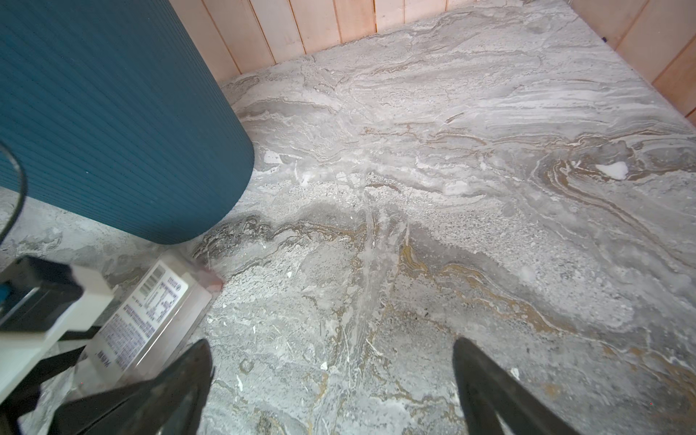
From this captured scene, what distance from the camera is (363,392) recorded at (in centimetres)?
19.2

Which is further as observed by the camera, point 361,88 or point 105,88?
point 361,88

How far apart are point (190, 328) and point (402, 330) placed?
0.212 meters

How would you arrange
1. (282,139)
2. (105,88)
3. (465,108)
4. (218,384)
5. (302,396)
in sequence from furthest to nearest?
(282,139), (465,108), (218,384), (302,396), (105,88)

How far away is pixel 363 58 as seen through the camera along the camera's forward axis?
38.7 centimetres

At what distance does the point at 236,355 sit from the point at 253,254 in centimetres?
9.4

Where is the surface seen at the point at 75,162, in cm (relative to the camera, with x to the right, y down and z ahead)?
(-19.6, -3.6, 18.6)

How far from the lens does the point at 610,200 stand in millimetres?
207

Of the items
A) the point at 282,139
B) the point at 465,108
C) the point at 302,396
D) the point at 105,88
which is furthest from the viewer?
the point at 282,139

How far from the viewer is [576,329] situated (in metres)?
0.175

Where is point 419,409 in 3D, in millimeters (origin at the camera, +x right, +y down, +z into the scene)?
(65, 135, 178)

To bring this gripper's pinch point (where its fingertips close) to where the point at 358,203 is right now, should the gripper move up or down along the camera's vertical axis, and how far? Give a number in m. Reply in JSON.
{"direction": "up", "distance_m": 0.060}

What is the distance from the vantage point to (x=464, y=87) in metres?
0.305

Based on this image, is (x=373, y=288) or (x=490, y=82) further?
(x=490, y=82)

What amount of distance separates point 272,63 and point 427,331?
0.511m

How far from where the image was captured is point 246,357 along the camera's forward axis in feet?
0.746

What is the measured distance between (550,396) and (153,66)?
14.47 inches

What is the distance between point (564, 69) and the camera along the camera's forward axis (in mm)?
278

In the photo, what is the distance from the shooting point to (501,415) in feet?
0.237

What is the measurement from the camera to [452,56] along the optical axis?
0.336 m

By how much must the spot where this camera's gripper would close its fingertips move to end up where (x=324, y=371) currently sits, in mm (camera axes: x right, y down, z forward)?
(-4, 75, 111)

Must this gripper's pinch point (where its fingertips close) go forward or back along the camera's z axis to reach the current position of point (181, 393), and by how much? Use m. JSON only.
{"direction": "back", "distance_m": 0.024}

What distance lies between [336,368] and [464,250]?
0.147 metres

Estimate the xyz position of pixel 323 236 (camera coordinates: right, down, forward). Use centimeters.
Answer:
(-0.8, 2.4, 26.3)

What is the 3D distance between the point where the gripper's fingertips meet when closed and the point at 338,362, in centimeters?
13.1

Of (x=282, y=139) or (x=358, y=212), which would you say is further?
(x=282, y=139)

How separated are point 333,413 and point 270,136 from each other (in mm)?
318
